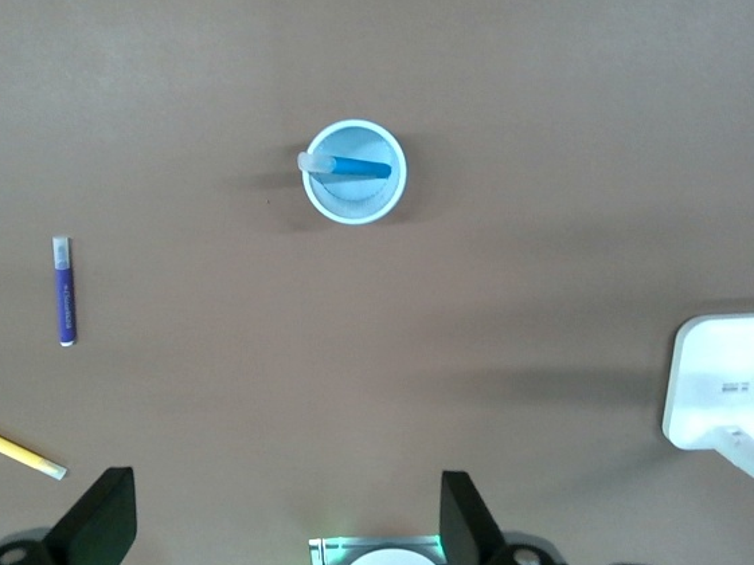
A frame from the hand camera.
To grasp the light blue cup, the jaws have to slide right.
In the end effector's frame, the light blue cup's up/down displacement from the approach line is 4.5 inches up.
